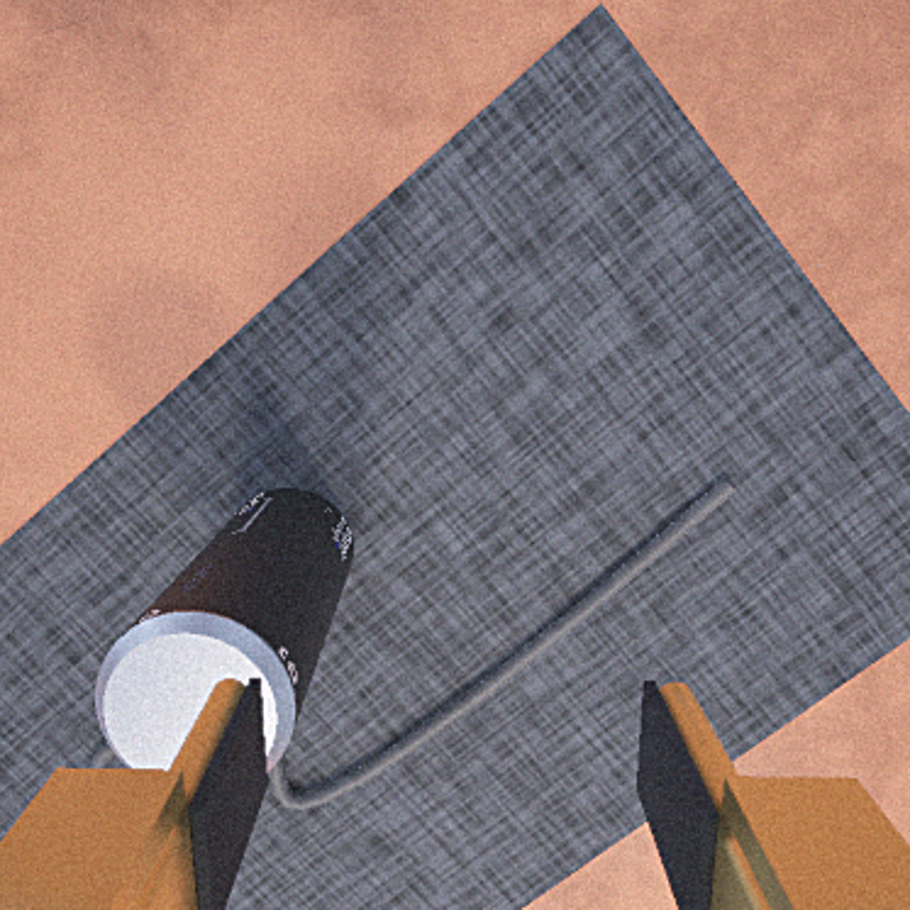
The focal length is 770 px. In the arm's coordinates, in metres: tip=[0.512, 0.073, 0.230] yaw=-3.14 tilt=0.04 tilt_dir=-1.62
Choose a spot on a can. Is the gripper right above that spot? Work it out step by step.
Can: pixel (230, 628)
Where the gripper would land: (450, 468)
Gap right in the picture ≈ -0.057 m
Gap up in the picture ≈ -0.011 m
Picture right, in the arm's axes = (cos(yaw), sin(yaw)) = (cos(-3.14), sin(-3.14)) = (-1.000, -0.002)
Picture up, in the arm's axes = (-sin(yaw), cos(yaw)) = (0.002, -1.000)
Move = gap right * picture right + gap up * picture up = -0.057 * (-1.000, -0.002) + (-0.011) * (0.002, -1.000) = (0.057, 0.011) m
Goal = tip + move = (0.512, 0.073) + (0.057, 0.011) = (0.569, 0.084) m
Distance to move = sqrt(0.057^2 + 0.011^2) = 0.058 m
Lined up (within 0.02 m)? 0.058 >= 0.02, so no
